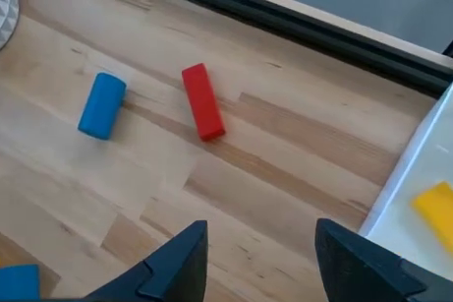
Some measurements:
> Check whether the width of the blue cylinder at x=105, y=97 is under 1.9 cm. Write 1 for yes and 0 for no.
0
> Estimate the red block's real width, not how big it looks in the image. Use centimetres.
Around 2.5 cm, I'd say.
> How far does the blue cylinder at x=105, y=97 extend at its longest? Use centimetres.
It's about 6.6 cm long.
